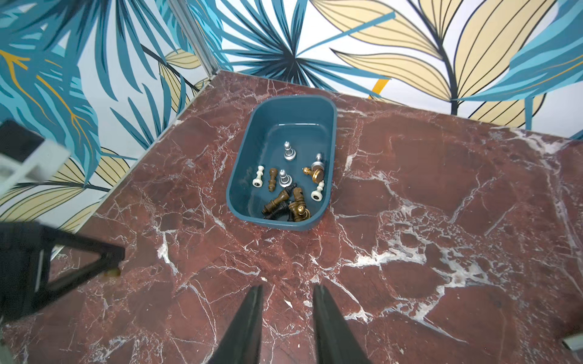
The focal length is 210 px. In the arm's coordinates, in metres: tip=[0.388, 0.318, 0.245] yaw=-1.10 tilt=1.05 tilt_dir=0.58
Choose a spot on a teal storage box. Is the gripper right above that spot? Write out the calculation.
Teal storage box: at (294, 119)
Where the gripper would land: (316, 314)
Gap right in the image ≈ -0.020 m
Gap up in the image ≈ 0.335 m
Image right, in the arm's axes = (cos(yaw), sin(yaw)) = (cos(-1.10), sin(-1.10)) = (0.454, -0.891)
Image up, in the arm's axes = (-sin(yaw), cos(yaw)) = (0.891, 0.454)
Move = gap right × image right + gap up × image up = -0.020 × (0.454, -0.891) + 0.335 × (0.891, 0.454) = (0.289, 0.170) m
Goal = tip + move = (0.388, 0.318) + (0.289, 0.170) = (0.677, 0.488) m
Distance to move = √(0.289² + 0.170²) = 0.335 m
Lined up (within 0.02 m)? 0.335 ≥ 0.02, so no
